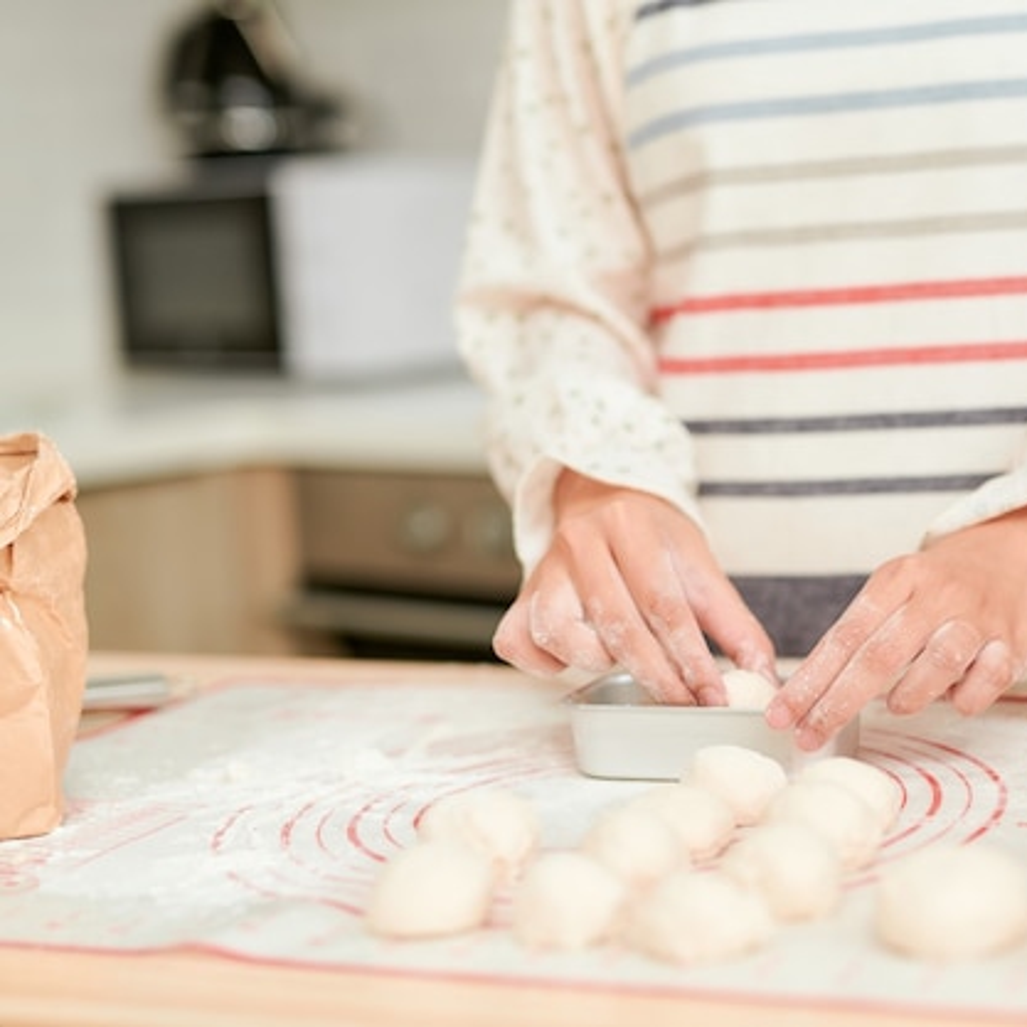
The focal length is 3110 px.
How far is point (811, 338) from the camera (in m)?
1.953
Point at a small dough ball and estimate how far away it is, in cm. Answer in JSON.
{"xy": [954, 902], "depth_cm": 133.7}
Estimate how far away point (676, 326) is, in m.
2.004
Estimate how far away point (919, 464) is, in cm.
193.0
